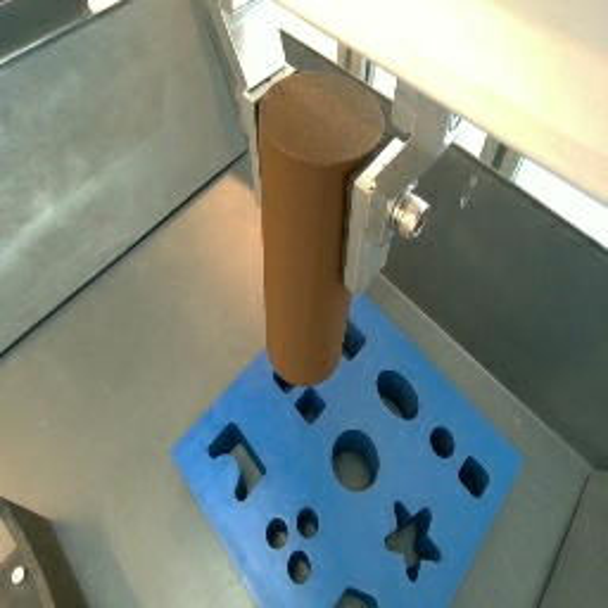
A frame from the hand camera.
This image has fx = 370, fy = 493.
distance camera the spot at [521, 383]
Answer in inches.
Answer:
Around 15.6 inches.
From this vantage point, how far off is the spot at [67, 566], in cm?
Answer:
It's about 33.4 centimetres away.
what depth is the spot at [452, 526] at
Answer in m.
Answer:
0.307 metres.
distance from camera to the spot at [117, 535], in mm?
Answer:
350 millimetres, roughly.
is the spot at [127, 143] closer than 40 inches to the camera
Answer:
yes
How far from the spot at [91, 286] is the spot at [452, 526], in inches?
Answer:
It comes to 18.0 inches.
